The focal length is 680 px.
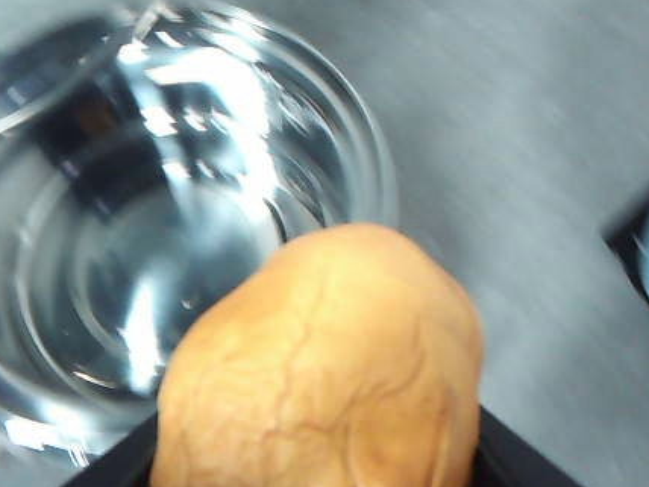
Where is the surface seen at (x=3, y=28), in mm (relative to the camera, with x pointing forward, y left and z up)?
(530, 247, 166)

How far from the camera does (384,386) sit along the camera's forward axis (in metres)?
0.09

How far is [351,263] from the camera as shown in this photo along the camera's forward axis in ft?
0.32

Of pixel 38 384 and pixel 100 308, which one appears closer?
pixel 38 384

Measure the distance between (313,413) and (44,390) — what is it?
262 mm

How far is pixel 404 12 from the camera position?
542 millimetres

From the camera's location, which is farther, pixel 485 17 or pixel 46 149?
pixel 485 17

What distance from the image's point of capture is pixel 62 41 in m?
0.36

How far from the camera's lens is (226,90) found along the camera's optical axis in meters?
0.39

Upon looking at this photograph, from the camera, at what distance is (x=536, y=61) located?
0.53 metres

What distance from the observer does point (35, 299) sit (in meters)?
0.41

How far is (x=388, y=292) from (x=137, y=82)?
33.8 cm

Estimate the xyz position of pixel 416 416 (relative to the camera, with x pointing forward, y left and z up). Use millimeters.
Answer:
(88, -12, -22)

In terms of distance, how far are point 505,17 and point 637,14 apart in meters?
0.10

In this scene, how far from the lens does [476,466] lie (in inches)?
4.05

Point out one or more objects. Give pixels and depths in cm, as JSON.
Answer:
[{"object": "orange-brown potato", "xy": [322, 413], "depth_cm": 8.3}]
